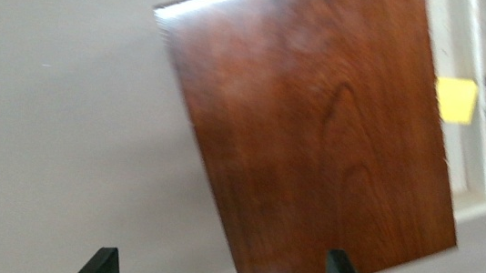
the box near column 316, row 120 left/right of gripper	right
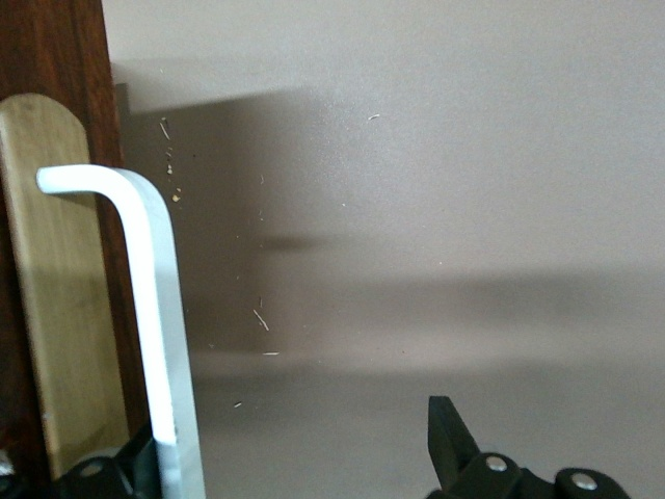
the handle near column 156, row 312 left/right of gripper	left
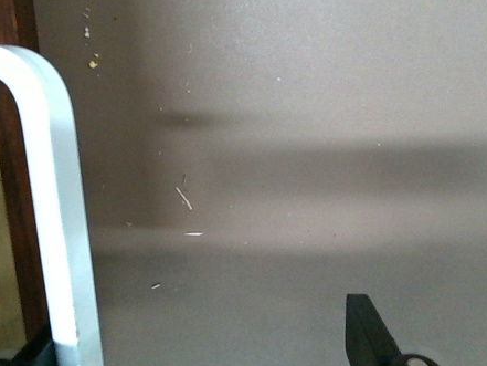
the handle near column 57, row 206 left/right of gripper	left
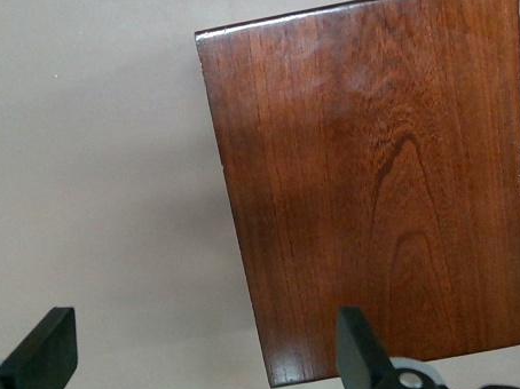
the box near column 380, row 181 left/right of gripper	right
